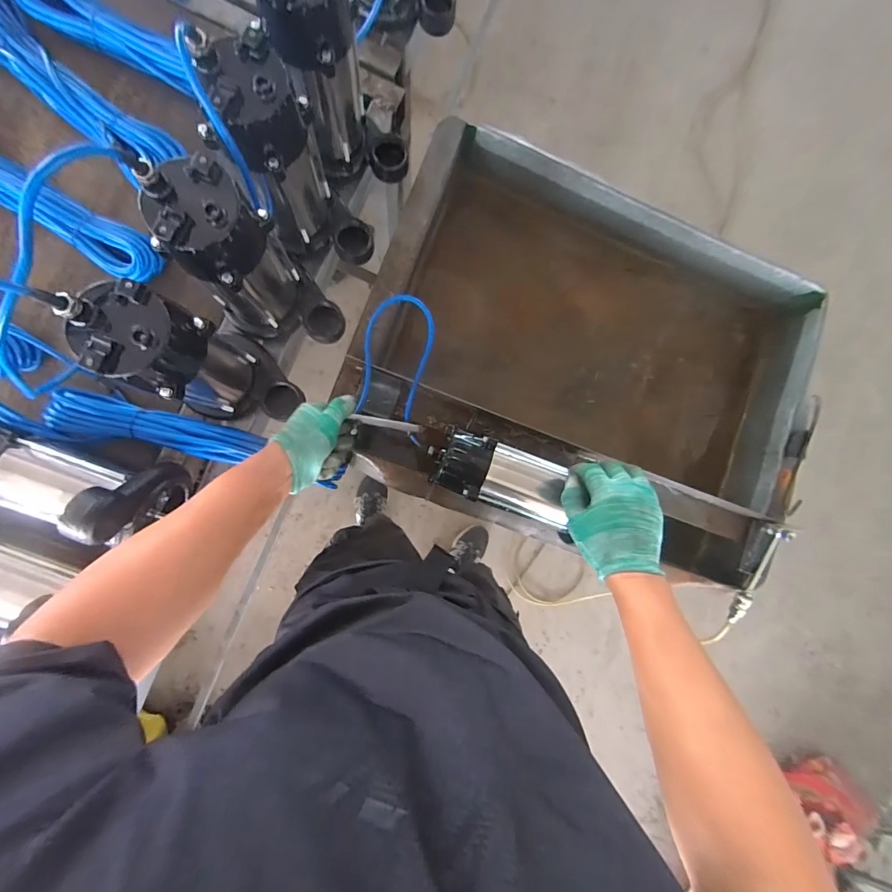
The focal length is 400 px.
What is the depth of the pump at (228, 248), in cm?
46.5
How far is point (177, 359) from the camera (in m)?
0.401
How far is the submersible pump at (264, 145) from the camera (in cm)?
46.9
